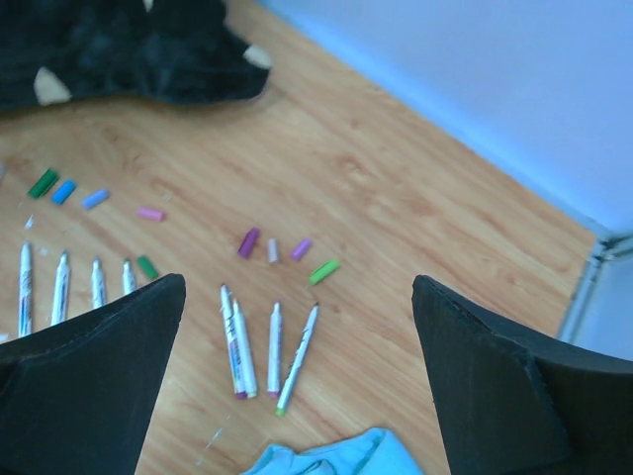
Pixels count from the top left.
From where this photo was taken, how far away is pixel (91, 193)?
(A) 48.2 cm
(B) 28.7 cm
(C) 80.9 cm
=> (A) 48.2 cm
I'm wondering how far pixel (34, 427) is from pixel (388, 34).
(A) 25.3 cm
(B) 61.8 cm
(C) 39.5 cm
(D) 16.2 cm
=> (B) 61.8 cm
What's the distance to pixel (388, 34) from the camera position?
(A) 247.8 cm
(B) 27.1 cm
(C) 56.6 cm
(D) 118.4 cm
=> (C) 56.6 cm
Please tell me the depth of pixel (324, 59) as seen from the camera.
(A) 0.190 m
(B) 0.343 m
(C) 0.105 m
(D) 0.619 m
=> (D) 0.619 m
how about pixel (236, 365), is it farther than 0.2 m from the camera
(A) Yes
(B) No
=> (A) Yes
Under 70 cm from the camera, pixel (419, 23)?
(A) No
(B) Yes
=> (B) Yes
